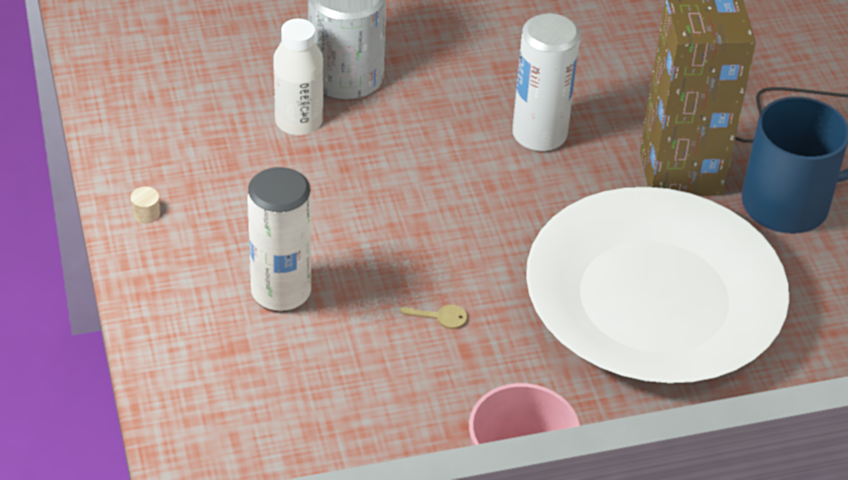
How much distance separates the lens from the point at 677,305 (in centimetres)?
175.7

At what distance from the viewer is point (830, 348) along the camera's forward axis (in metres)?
1.734

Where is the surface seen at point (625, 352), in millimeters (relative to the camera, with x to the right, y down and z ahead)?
(175, 98, 1712)

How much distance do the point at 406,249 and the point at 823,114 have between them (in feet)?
1.328

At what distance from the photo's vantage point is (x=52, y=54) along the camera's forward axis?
77.09 inches

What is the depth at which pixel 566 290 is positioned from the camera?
175.8cm

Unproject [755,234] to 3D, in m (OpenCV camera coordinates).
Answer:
(0.302, -0.005, 1.793)

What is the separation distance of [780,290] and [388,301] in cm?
34.9

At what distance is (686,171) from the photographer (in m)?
1.831

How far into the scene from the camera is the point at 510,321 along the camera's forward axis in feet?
5.712

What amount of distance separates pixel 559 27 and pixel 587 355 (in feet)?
1.050

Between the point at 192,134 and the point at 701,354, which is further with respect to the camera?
the point at 192,134

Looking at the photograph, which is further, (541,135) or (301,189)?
(541,135)

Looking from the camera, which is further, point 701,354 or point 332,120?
point 332,120

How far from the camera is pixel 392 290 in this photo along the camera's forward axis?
1761 mm

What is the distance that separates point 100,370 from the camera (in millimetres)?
2518

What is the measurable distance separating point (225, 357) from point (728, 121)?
19.77 inches
